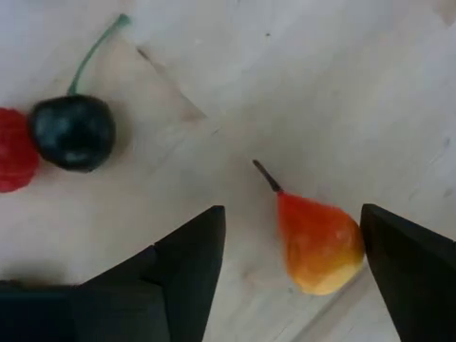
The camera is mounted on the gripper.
In the picture, would the small orange pear-shaped fruit located at (321, 237) be moved right or left to get to the raspberry? -> Left.
is the small orange pear-shaped fruit located at (321, 237) down or up from the raspberry in the frame -> Down.
